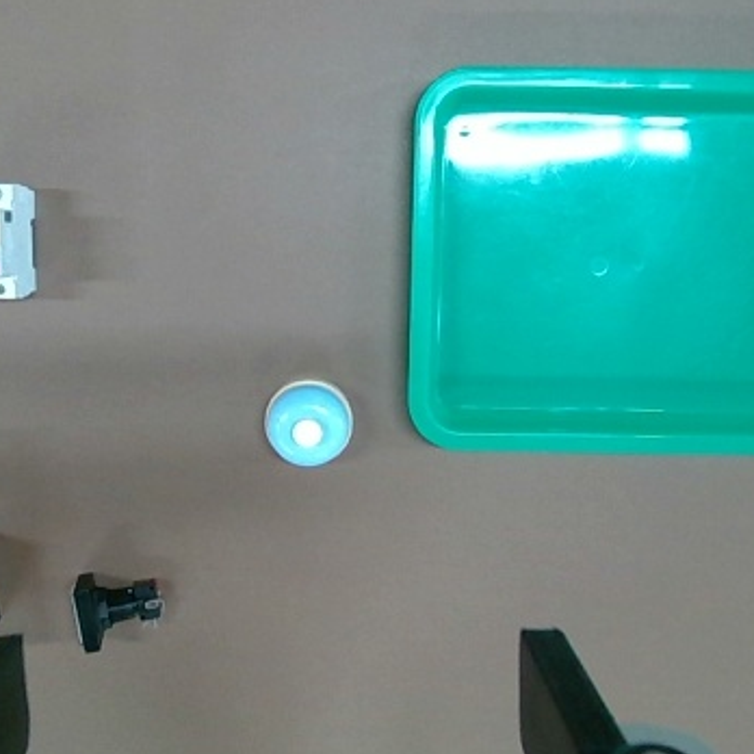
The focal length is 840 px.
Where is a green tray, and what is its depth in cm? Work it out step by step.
Position in the image: (657, 250)
Opposite edges: (655, 452), (660, 73)
Apparent span = sqrt((660 - 655)^2 + (452 - 73)^2) = 379 px
Actual span ≈ 26.4 cm
Distance = focal length * actual span / apparent span = 840 * 26.4 / 379 = 58.5 cm
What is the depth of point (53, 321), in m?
0.62
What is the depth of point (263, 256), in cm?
61.1
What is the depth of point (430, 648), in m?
0.65
